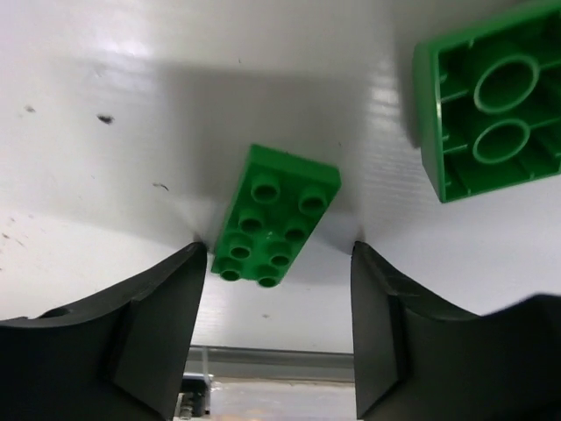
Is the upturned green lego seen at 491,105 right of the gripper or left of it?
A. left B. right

B. right

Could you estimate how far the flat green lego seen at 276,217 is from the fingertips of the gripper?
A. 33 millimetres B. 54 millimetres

A. 33 millimetres

